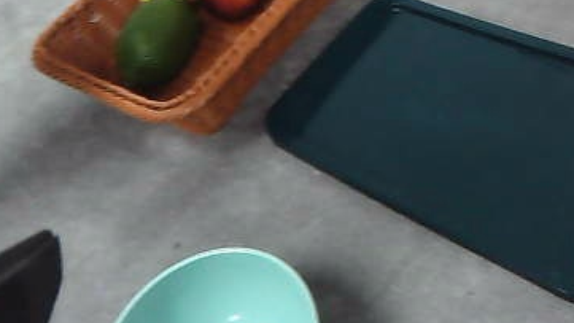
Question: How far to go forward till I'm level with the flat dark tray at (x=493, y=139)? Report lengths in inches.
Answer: 12.2

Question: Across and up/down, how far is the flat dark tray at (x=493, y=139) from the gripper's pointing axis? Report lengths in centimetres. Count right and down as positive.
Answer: [10.9, 13.1]

